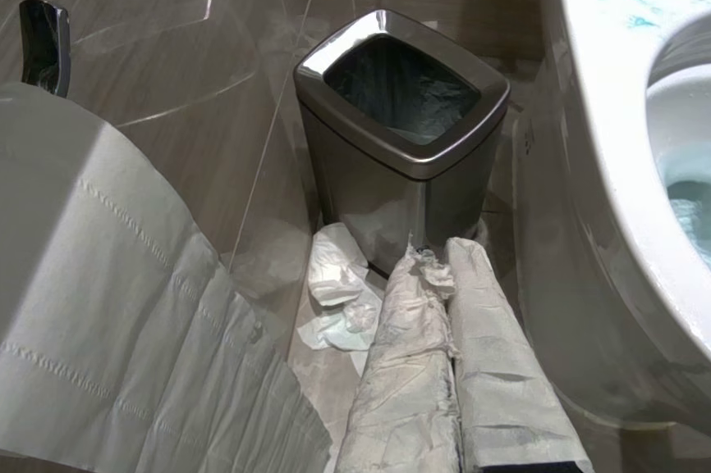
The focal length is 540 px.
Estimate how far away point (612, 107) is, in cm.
40.6
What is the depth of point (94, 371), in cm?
16.1
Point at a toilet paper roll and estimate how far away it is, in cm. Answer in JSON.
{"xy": [67, 343], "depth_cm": 14.9}
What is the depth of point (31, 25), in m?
0.162
